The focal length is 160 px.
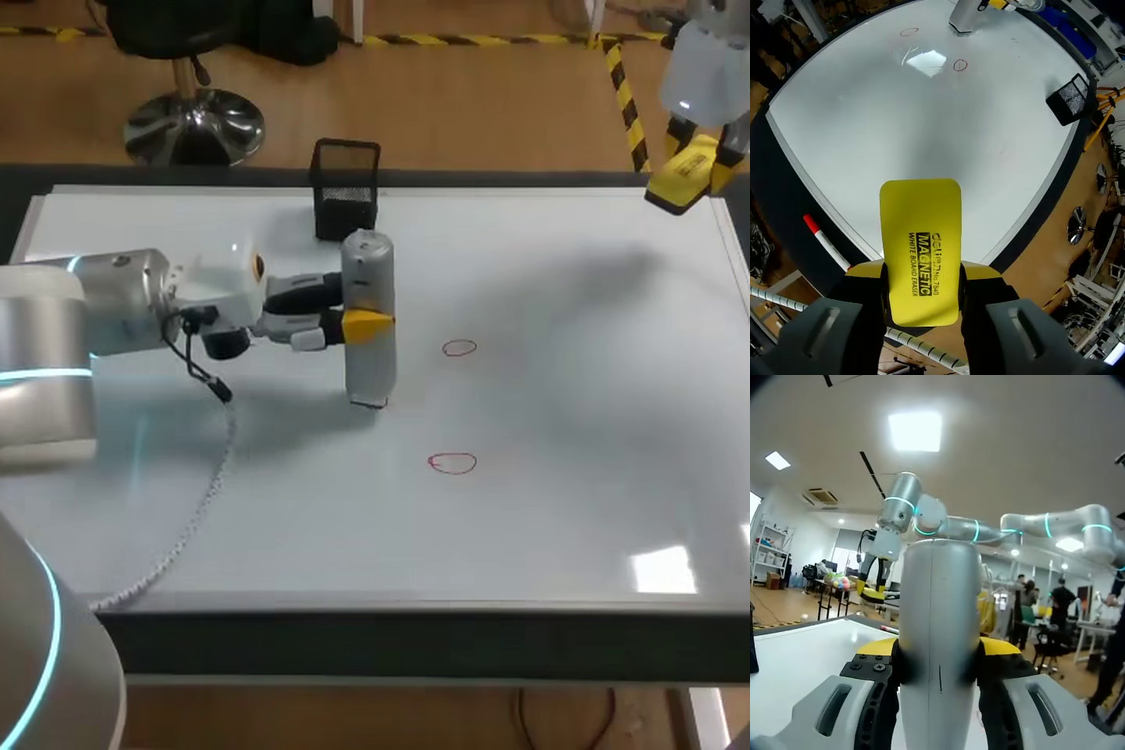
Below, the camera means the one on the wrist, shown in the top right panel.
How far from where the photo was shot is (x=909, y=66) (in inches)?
9.44

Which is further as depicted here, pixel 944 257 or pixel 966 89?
pixel 966 89

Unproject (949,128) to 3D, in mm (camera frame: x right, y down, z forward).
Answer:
(20, -91, 243)

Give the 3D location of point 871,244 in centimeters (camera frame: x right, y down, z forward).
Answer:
(-9.8, 8.6, 22.5)

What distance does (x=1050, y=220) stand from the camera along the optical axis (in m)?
0.271

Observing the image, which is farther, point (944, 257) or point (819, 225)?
point (819, 225)

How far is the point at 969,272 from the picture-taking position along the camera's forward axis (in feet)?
0.286

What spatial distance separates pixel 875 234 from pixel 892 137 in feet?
0.489

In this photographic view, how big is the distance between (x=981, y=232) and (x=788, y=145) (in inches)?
15.10

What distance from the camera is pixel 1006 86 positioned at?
0.259m

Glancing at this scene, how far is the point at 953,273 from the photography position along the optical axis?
9.1cm

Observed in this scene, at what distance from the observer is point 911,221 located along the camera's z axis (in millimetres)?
93

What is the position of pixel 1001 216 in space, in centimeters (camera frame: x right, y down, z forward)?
(10.3, 4.6, 24.8)

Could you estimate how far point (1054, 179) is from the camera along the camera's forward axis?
0.880 ft

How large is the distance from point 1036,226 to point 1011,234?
0.064m

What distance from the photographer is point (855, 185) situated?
225mm

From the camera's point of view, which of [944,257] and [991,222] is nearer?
[944,257]

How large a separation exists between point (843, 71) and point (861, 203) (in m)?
0.265

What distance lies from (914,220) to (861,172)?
171mm

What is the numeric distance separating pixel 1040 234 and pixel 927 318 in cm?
27.6

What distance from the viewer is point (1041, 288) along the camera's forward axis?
0.894 feet
